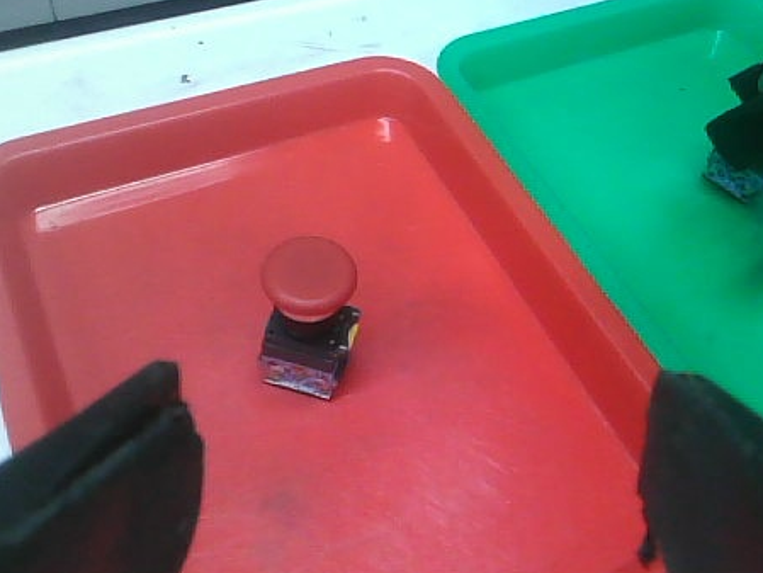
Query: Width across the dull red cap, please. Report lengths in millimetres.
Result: roughly 36 millimetres
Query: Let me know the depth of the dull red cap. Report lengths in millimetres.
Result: roughly 330 millimetres
